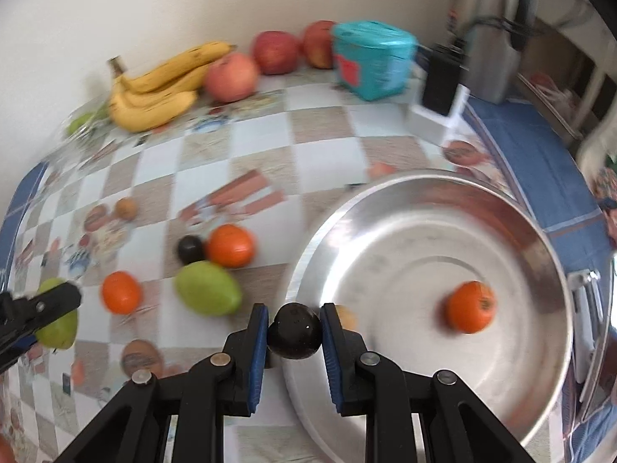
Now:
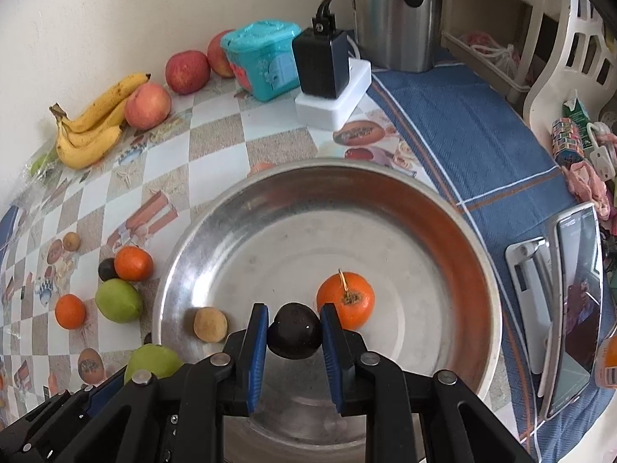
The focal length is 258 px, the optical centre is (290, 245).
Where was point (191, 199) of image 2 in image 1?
[301, 184]
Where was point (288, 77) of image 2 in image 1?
[395, 83]
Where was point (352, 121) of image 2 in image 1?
[455, 140]
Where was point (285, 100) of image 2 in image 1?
[387, 105]
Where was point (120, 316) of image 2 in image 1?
[212, 307]
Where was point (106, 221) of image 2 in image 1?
[177, 193]
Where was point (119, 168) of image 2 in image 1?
[194, 136]
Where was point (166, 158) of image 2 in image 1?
[260, 135]
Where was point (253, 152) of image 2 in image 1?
[370, 150]
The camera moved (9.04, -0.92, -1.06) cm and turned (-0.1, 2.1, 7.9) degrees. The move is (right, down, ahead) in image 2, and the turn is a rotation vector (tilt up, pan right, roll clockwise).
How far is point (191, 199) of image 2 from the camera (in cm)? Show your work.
In image 1: (301, 184)
Lens distortion: too large to triangulate
Depth by eye ~ 23.6 cm
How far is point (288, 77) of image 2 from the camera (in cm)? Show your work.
In image 1: (395, 83)
Lens distortion: too large to triangulate
Depth by eye ~ 25.9 cm
